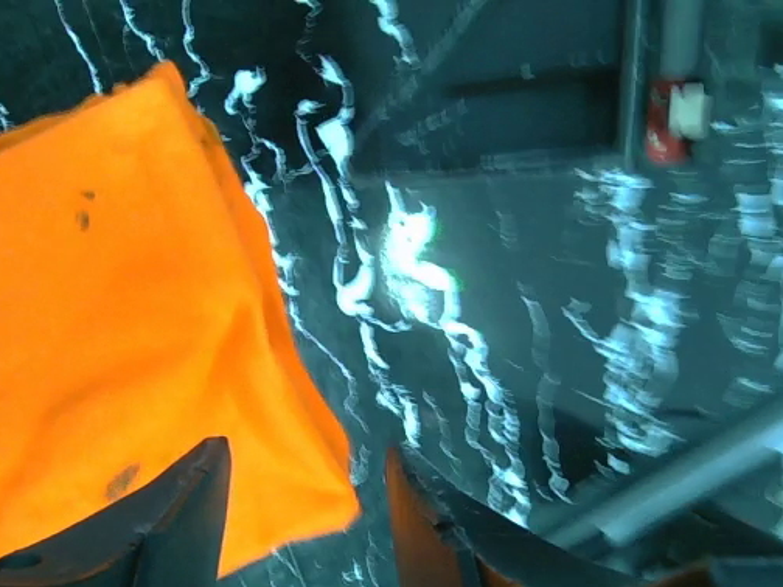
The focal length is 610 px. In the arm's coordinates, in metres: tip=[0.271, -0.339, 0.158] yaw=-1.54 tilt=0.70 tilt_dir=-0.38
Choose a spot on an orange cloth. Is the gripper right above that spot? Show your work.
Orange cloth: at (52, 311)
Spot straight below the gripper: (220, 361)
Offset right in the picture ≈ -0.065 m
Offset up in the picture ≈ 0.024 m
Picture right, in the arm's axes = (cos(yaw), sin(yaw)) = (cos(-1.54), sin(-1.54)) = (0.031, -1.000)
Picture up, in the arm's axes = (-sin(yaw), cos(yaw)) = (1.000, 0.031)
Move = offset right × picture right + offset up × picture up = -0.065 × (0.031, -1.000) + 0.024 × (1.000, 0.031) = (0.022, 0.066) m
Goal = tip + move = (0.271, -0.339) + (0.022, 0.066) = (0.293, -0.273) m
Distance to move = √(0.022² + 0.066²) = 0.070 m
Lined up (within 0.02 m)? 0.070 ≥ 0.02, so no
